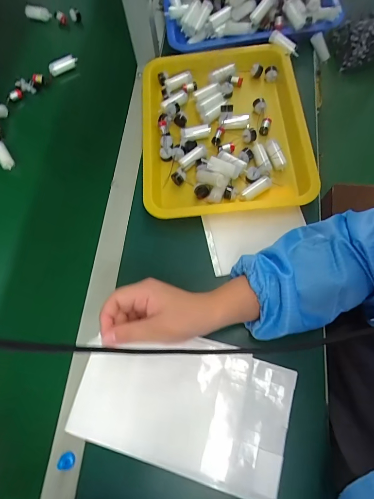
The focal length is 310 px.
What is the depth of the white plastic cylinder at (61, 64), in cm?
63.4
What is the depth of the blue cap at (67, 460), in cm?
37.4
